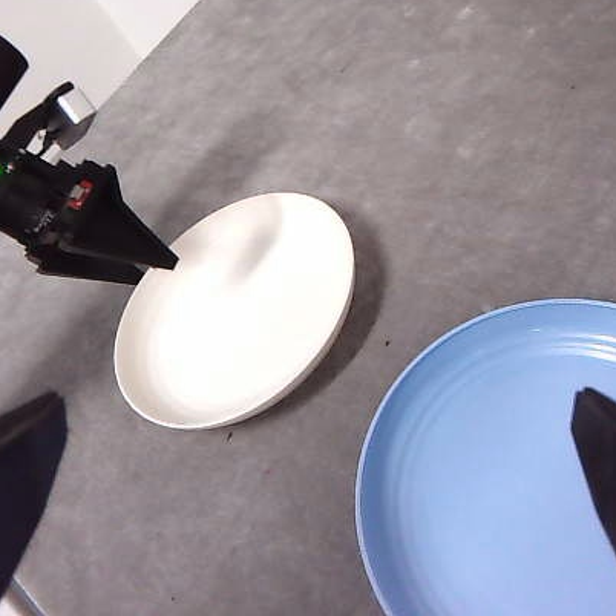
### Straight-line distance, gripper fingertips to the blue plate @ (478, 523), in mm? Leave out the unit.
261

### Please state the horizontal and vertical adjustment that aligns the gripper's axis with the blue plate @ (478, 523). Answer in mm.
79 right, 183 down

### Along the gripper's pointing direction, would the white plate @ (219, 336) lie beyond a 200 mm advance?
Yes.

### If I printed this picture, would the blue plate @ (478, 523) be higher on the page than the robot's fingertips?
No.

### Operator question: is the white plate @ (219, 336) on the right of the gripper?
No.

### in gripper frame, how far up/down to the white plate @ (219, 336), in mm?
174 down

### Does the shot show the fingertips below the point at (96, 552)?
No.

